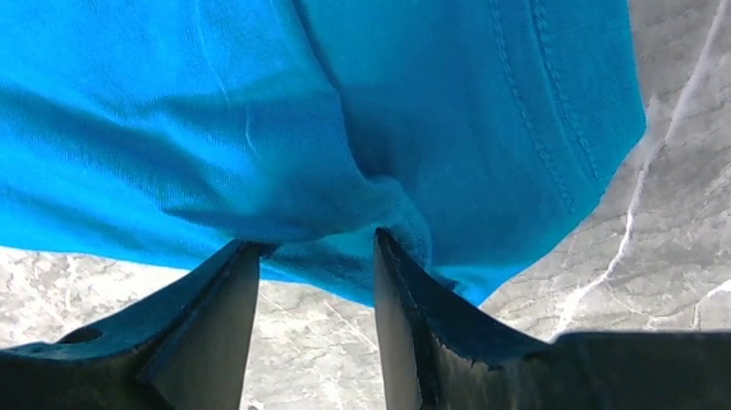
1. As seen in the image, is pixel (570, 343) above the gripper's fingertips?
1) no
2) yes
1
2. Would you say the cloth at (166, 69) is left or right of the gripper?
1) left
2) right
1
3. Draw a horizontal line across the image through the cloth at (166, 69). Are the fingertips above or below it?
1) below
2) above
1
